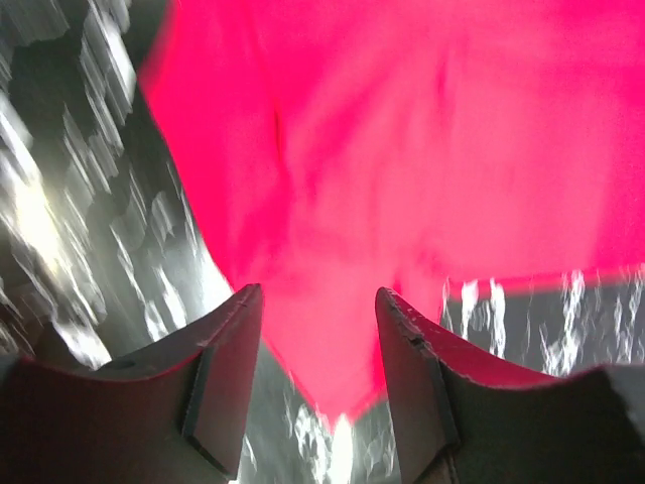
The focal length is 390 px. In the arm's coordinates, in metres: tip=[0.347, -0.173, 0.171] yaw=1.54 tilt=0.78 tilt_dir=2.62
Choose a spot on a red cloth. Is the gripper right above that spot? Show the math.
Red cloth: at (406, 145)
Spot straight below the gripper: (228, 232)
Gap right in the picture: about 0.154 m
Gap up in the picture: about 0.068 m
Picture right, in the arm's axes = (cos(yaw), sin(yaw)) = (cos(1.54), sin(1.54)) = (0.031, 1.000)
Picture up, in the arm's axes = (-sin(yaw), cos(yaw)) = (-1.000, 0.031)
Move = gap right * picture right + gap up * picture up = 0.154 * (0.031, 1.000) + 0.068 * (-1.000, 0.031) = (-0.063, 0.156) m
Goal = tip + move = (0.347, -0.173) + (-0.063, 0.156) = (0.284, -0.017) m
Length of the move = sqrt((-0.063)^2 + 0.156^2) = 0.168 m
Lined up (within 0.02 m)? 0.168 >= 0.02, so no
